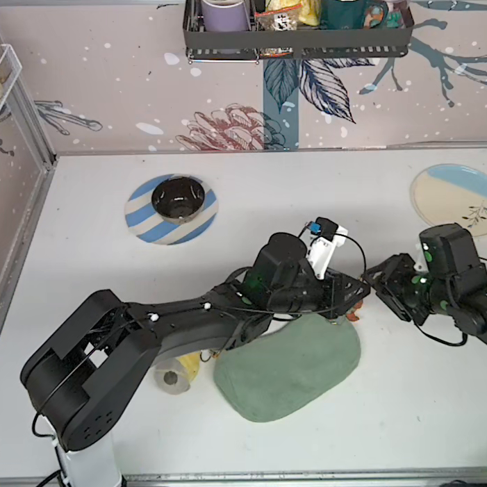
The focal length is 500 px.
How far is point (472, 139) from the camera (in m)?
1.274
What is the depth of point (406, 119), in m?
1.246
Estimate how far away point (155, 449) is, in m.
0.817
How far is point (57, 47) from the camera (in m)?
1.067
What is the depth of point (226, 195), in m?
1.122
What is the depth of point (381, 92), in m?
1.199
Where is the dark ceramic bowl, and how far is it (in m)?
(178, 198), 1.092 m
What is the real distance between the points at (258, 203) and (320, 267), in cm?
37.8
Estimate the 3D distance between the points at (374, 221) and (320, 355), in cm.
34.2
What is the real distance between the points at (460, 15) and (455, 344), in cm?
68.9
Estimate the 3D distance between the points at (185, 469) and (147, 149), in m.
0.740
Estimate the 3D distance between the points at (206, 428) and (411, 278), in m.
0.417
